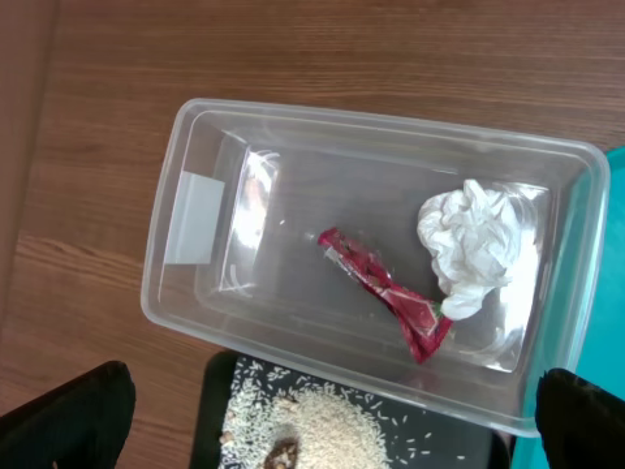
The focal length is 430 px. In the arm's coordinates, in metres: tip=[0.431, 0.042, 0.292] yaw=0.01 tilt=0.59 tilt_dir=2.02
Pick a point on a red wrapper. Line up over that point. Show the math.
Red wrapper: pixel (423, 325)
Where the gripper would land: (424, 299)
Gap right in the picture ~ -0.001 m
Gap up in the picture ~ -0.022 m
Picture right, in the arm's axes = (cos(yaw), sin(yaw)) = (cos(0.01), sin(0.01)) = (1.000, 0.010)
Picture up, in the arm's axes = (-sin(yaw), cos(yaw)) = (-0.010, 1.000)
Move = gap right * picture right + gap up * picture up = -0.001 * (1.000, 0.010) + (-0.022) * (-0.010, 1.000) = (-0.001, -0.022) m
New position = tip + move = (0.431, 0.042) + (-0.001, -0.022) = (0.430, 0.020) m
Length of the move = sqrt((-0.001)**2 + (-0.022)**2) = 0.022 m
Lined up already (within 0.02 m)? 0.022 >= 0.02, so no
